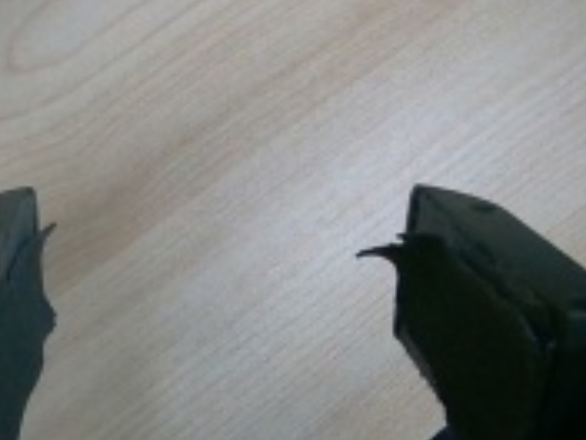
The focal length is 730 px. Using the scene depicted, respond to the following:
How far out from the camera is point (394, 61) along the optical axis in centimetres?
18.3

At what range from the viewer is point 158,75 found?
0.161 meters

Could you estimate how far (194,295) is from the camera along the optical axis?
0.164 m

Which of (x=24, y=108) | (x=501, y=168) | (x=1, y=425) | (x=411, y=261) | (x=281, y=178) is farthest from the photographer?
(x=501, y=168)

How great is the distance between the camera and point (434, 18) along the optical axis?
187 mm

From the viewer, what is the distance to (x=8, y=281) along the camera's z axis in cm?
8.5

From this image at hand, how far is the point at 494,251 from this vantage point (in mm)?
91

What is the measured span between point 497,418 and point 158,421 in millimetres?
94

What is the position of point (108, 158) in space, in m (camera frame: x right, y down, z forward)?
(-0.041, -0.014, 0.157)

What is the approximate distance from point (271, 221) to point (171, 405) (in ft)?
0.158

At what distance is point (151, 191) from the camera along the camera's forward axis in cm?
16.0

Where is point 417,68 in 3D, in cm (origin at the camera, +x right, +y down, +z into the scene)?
(2.9, -3.7, 18.5)

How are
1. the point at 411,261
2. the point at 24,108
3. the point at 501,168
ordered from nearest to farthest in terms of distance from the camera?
1. the point at 411,261
2. the point at 24,108
3. the point at 501,168

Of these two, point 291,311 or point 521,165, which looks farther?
point 521,165

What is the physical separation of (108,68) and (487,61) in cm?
9.5

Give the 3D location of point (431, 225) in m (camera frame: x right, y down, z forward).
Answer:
(0.019, 0.001, 0.105)

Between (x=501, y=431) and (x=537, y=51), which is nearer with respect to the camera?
(x=501, y=431)

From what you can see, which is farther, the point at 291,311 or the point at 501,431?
the point at 291,311

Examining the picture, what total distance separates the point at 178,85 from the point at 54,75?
0.028m

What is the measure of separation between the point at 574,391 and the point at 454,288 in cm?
2.1

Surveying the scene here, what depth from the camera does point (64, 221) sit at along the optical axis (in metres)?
0.153

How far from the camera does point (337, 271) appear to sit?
177mm

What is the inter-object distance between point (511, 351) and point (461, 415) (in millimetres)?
15
